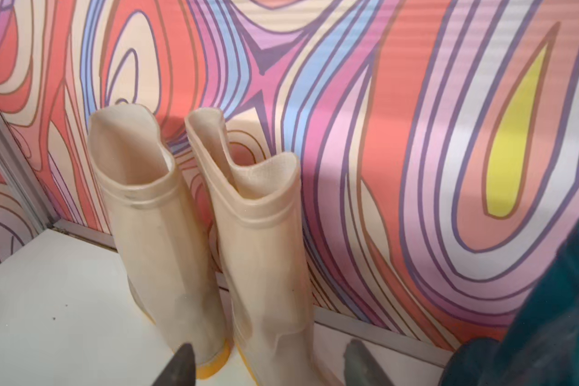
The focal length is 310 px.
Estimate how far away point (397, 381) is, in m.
0.07
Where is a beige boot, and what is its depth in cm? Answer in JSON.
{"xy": [161, 243], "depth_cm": 23.5}
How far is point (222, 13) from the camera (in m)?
0.30
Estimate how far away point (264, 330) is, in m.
0.25
